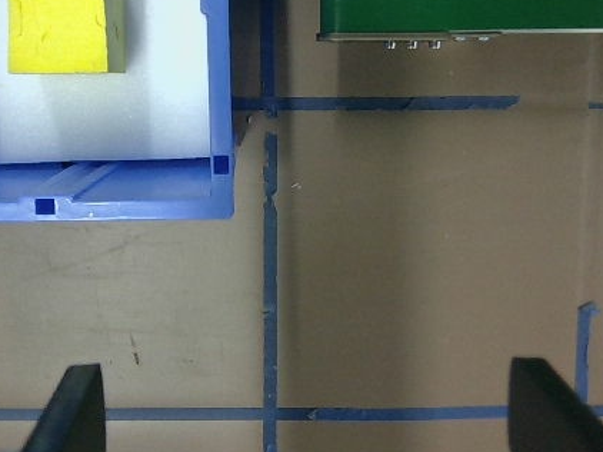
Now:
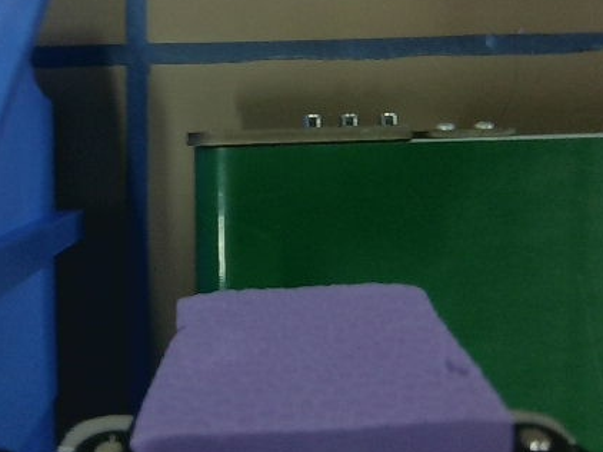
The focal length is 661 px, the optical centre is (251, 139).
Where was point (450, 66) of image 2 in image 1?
out of view
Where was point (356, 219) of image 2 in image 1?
out of view
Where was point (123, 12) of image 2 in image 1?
out of view
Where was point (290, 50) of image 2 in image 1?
out of view
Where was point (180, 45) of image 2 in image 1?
out of view
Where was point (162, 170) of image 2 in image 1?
out of view
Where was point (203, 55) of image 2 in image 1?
out of view
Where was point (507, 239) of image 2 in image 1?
out of view
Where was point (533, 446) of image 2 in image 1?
on the gripper
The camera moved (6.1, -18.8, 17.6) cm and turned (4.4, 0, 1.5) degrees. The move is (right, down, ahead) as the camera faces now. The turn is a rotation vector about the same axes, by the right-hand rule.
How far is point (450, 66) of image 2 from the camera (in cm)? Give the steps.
Match in image 1: out of view, so can't triangulate
Depth by eye ≈ 30.9 cm
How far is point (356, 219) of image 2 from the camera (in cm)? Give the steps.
Match in image 1: out of view, so can't triangulate
Depth by eye ≈ 24.0 cm
